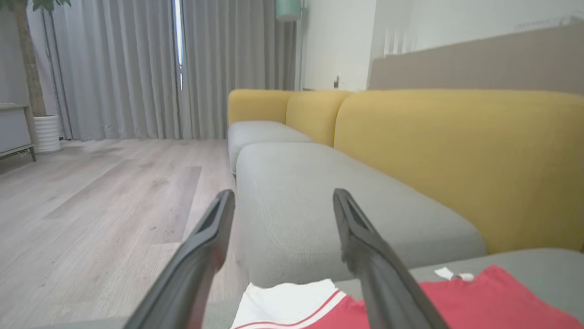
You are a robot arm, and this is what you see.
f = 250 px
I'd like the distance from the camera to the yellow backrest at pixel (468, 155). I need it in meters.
0.730 meters

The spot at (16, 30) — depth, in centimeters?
213.5 centimeters

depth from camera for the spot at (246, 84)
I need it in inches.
134.9 inches

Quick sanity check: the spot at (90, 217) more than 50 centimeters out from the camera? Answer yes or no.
yes

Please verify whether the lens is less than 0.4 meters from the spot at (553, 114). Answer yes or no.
no

